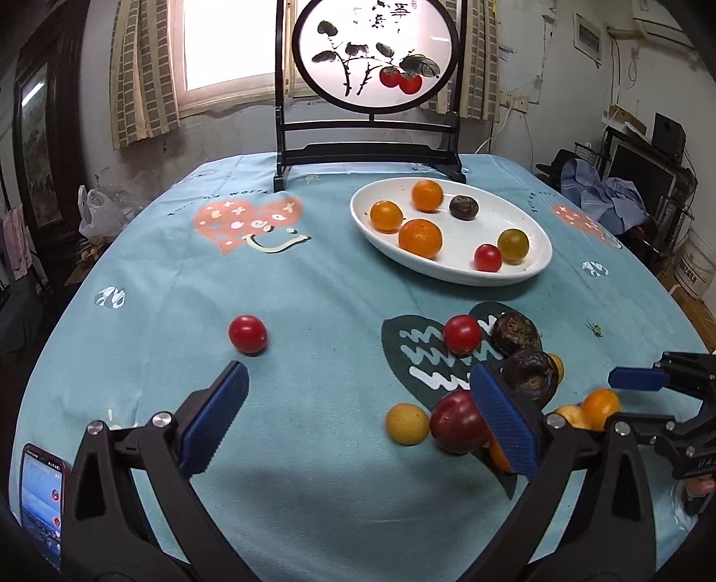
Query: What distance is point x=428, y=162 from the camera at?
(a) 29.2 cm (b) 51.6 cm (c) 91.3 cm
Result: (b)
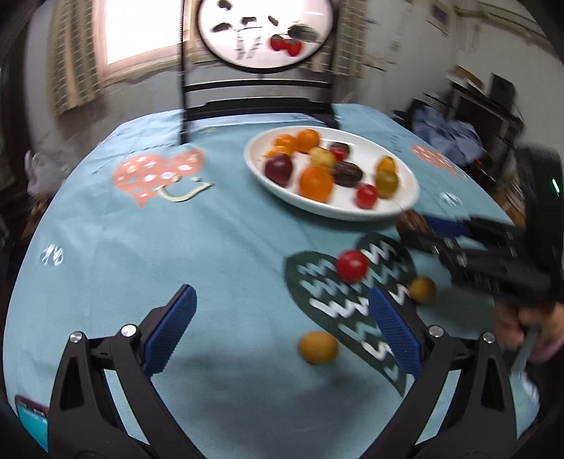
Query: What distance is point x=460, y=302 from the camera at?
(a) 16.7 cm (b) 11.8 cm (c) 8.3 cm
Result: (a)
